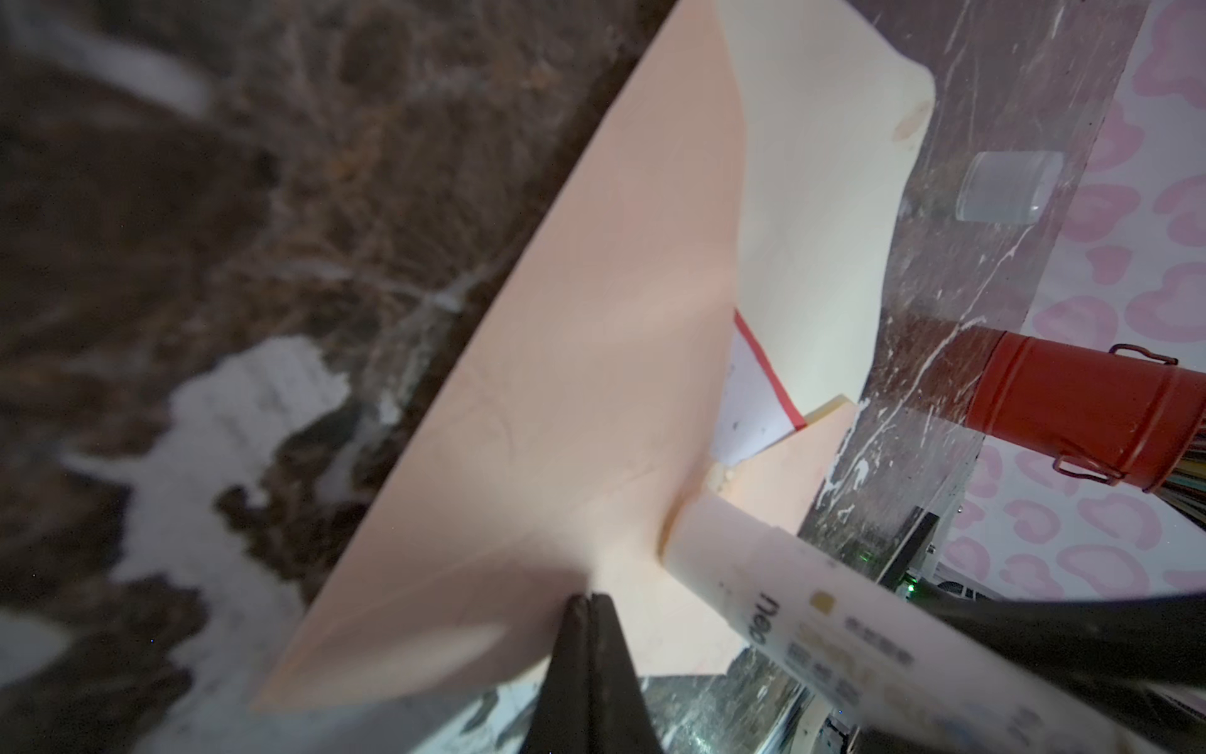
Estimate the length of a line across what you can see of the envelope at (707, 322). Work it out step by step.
Real size ≈ 16.1 cm
Edges: (491, 684), (878, 36)
Apparent size = √((878 - 491)² + (684 - 36)²) = 755 px
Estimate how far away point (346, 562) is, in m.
0.06
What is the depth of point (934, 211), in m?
0.17
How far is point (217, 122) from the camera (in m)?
0.04
